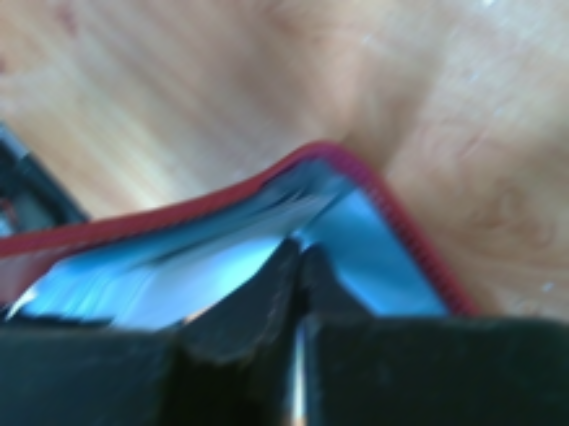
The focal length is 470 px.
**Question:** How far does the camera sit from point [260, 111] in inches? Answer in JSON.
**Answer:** {"value_in": 5.9}

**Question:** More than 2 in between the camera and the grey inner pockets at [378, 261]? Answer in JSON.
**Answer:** {"value": true}

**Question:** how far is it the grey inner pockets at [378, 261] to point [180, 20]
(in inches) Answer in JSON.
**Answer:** {"value_in": 4.1}

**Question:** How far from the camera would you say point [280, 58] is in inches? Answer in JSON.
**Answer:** {"value_in": 5.3}

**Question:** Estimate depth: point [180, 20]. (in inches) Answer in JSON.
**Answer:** {"value_in": 6.2}

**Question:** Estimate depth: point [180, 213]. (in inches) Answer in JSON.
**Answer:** {"value_in": 5.1}

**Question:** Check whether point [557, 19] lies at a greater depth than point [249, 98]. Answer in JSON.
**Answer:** {"value": false}

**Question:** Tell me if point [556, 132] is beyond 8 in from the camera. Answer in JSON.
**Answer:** {"value": false}

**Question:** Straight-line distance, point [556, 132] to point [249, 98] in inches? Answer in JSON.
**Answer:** {"value_in": 3.6}

